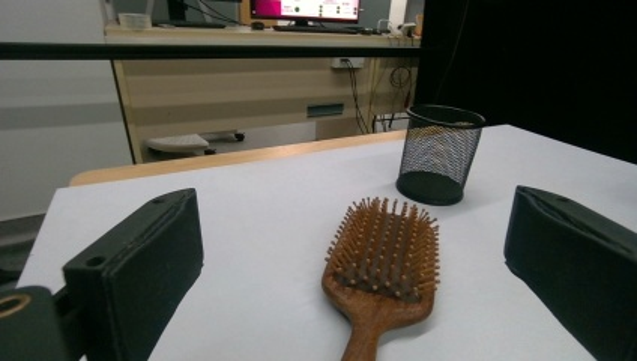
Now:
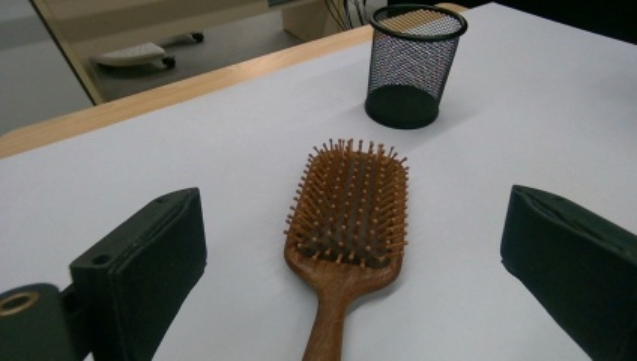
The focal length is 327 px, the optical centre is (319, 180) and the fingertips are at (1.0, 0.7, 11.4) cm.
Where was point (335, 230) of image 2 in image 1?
[372, 265]
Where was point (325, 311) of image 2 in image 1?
[359, 331]
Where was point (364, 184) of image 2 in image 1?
[398, 233]
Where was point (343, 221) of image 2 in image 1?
[379, 259]
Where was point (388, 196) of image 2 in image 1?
[420, 245]
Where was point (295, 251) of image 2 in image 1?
[332, 280]
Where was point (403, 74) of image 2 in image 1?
[432, 159]
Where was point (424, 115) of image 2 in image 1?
[451, 194]
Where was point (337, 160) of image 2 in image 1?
[374, 214]
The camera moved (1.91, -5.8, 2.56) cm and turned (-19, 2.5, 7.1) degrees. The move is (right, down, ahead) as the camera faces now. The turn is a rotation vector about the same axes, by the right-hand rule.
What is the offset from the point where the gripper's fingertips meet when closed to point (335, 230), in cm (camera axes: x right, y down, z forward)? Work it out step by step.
Match in image 1: (372, 265)
Lens distortion: small
With the camera's turn undone = (372, 265) rotated by (19, -2.5, -7.1) degrees = (359, 149)
Parallax in y = 149 - 230 = -81 px
Pixels from centre = 149 - 180 = -31 px
Depth = (focal length × move down - pixels from centre × move ahead) / parallax = (327 × (-5.8) - (-31) × 2.56) / (-81) = (-1896.6 - (-79.36)) / (-81) = -1817.24 / (-81) = 22.4 cm
Right of the camera = (x - centre x) × depth / focal length = (335 - 319) × 22.4 / 327 = 1.1 cm
Down from the camera = (y - centre y) × depth / focal length = (230 - 180) × 22.4 / 327 = 3.4 cm
From the fingertips = (right, down, depth) - fingertips = (1.1, 3.4, 22.4) - (1.0, 0.7, 11.4) = (0.1, 2.7, 11.0) cm
Would the fingertips close on that exact spot? no
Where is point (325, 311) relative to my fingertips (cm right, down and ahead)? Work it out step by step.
Match in image 1: (359, 331)
Lens distortion: small
With the camera's turn undone = (359, 331) rotated by (19, -2.5, -7.1) degrees = (352, 208)
Parallax in y = 208 - 311 = -103 px
Pixels from centre = 208 - 180 = 28 px
Depth = (focal length × move down - pixels from centre × move ahead) / parallax = (327 × (-5.8) - 28 × 2.56) / (-103) = (-1896.6 - 71.68) / (-103) = -1968.28 / (-103) = 19.1 cm
Right of the camera = (x - centre x) × depth / focal length = (325 - 319) × 19.1 / 327 = 0.4 cm
Down from the camera = (y - centre y) × depth / focal length = (311 - 180) × 19.1 / 327 = 7.7 cm
From the fingertips = (right, down, depth) - fingertips = (0.4, 7.7, 19.1) - (1.0, 0.7, 11.4) = (-0.6, 7.0, 7.7) cm
Would the fingertips close on that exact spot? no
